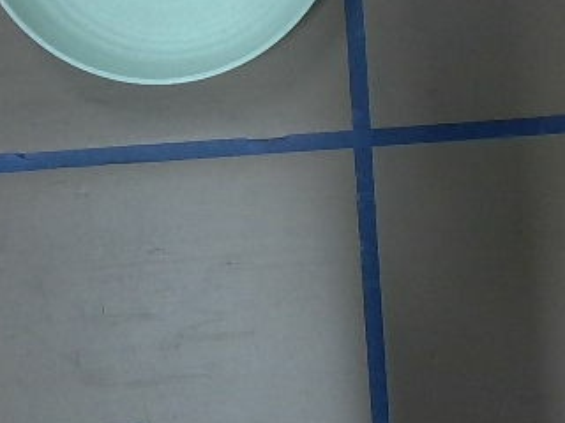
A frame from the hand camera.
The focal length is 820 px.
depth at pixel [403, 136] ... 44.9 cm
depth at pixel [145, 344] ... 47.7 cm
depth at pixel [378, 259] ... 46.0 cm
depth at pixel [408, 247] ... 45.8 cm
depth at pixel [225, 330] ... 47.2 cm
